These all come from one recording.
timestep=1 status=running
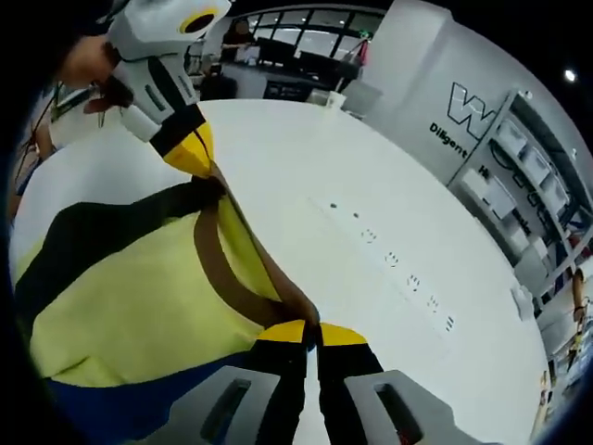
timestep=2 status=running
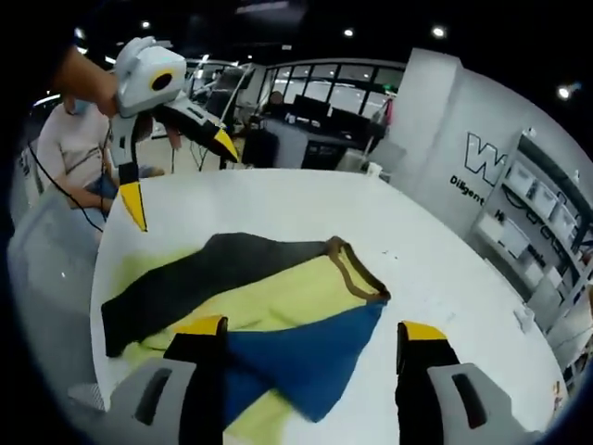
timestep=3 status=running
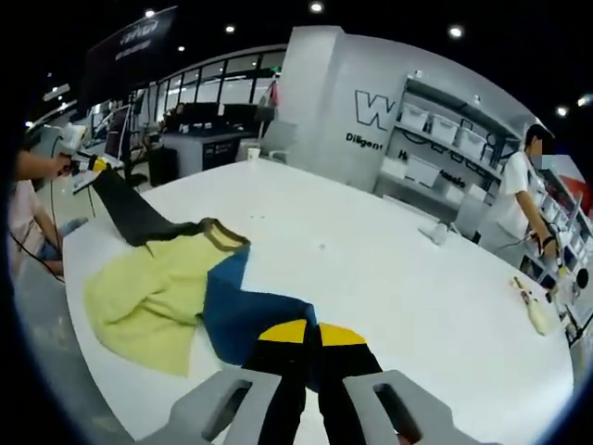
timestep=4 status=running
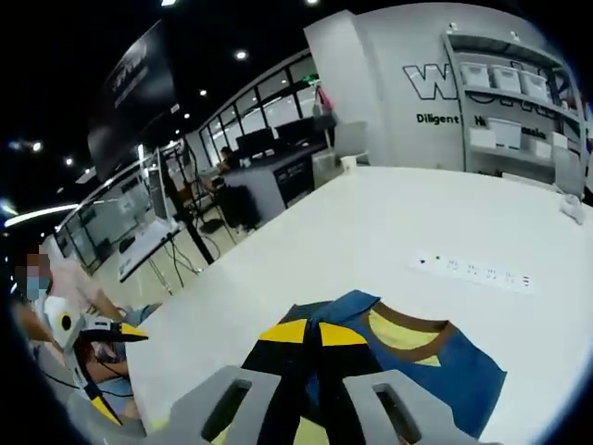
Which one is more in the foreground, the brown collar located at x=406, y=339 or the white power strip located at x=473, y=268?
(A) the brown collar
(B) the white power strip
(A) the brown collar

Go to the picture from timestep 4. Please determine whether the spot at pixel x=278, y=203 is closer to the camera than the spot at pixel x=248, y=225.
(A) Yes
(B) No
(A) Yes

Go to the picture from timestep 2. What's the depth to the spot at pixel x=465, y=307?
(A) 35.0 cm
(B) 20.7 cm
(A) 35.0 cm

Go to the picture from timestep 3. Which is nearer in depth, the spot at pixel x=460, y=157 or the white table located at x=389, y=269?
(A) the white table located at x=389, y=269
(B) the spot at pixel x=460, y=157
(A) the white table located at x=389, y=269

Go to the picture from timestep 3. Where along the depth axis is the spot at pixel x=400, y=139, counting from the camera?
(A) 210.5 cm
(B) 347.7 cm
(A) 210.5 cm

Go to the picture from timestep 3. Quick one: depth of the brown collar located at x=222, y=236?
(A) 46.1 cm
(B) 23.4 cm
(A) 46.1 cm

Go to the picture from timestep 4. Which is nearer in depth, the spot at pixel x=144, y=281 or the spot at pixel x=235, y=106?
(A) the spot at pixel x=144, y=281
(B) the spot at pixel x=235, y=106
(A) the spot at pixel x=144, y=281

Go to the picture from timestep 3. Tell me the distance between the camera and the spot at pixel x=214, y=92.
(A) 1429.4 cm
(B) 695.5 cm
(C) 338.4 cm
(C) 338.4 cm

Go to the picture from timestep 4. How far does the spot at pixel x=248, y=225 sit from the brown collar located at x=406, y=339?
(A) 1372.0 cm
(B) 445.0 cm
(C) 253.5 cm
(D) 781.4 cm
(C) 253.5 cm

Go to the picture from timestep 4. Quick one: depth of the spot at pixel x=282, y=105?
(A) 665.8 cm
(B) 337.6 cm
(B) 337.6 cm

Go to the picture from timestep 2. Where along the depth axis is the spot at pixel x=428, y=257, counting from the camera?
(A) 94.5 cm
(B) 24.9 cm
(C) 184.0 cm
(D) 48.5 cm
(D) 48.5 cm

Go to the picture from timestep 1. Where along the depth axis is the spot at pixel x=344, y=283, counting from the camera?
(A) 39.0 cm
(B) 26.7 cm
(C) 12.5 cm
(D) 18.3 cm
(D) 18.3 cm

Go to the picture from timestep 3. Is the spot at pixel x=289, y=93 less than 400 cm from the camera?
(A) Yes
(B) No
(A) Yes

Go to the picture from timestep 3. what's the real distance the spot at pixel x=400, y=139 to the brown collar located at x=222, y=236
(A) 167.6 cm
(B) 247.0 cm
(B) 247.0 cm

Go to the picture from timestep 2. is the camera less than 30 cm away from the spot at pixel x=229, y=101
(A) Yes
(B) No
(B) No

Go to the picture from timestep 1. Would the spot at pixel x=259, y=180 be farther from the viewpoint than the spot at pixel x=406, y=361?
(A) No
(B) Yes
(B) Yes

